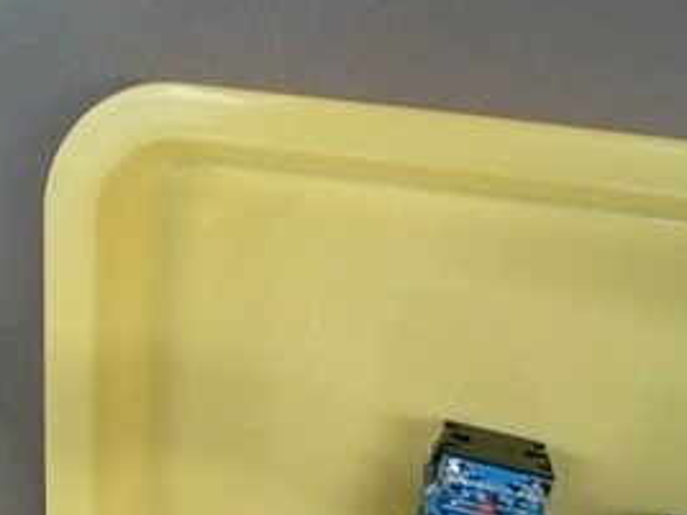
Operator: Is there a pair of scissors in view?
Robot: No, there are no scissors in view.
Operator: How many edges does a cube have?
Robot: A cube has twelve edges.
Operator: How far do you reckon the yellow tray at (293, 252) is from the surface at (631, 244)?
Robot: 9.8 cm.
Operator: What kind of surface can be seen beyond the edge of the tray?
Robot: A plain grey surface
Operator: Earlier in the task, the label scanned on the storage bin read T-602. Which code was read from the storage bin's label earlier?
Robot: T-602
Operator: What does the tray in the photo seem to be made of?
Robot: Smooth plastic
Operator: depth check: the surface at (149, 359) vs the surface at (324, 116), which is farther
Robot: The surface at (149, 359).
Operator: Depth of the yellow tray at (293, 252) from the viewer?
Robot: 29.7 cm.
